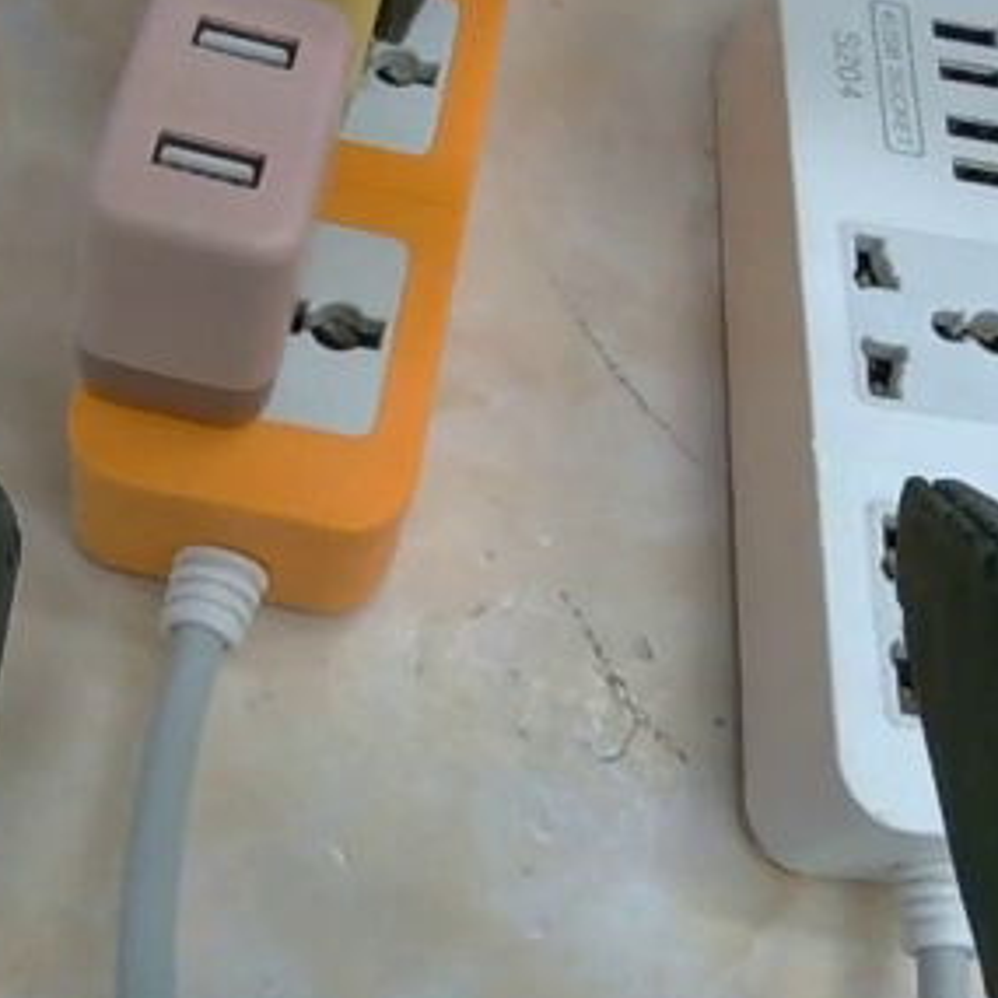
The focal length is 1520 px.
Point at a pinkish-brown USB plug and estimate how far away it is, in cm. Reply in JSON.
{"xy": [222, 127], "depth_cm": 17.5}
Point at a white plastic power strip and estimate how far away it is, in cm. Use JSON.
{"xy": [901, 341], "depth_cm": 23.9}
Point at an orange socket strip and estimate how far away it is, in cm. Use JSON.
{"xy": [285, 495], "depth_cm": 20.4}
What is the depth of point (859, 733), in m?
0.205
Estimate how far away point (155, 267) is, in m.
0.175
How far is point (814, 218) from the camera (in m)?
0.247
